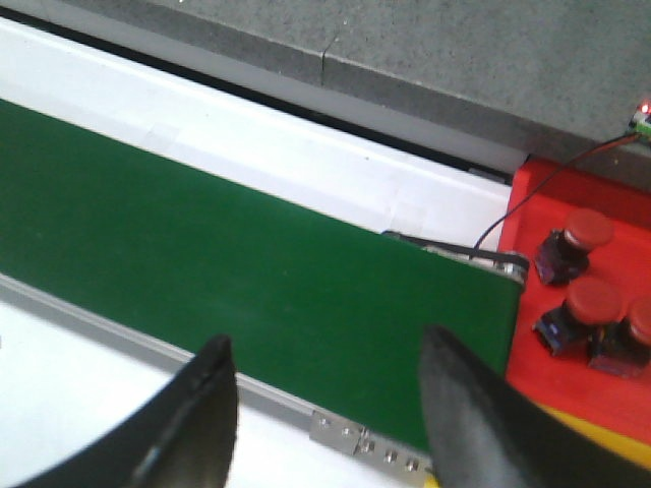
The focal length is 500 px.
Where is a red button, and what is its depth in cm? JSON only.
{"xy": [593, 300], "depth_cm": 36.3}
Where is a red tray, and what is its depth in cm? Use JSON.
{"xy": [613, 402], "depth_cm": 39.8}
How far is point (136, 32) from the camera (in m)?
0.57
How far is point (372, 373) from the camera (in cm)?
33.3
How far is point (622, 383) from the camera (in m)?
0.41
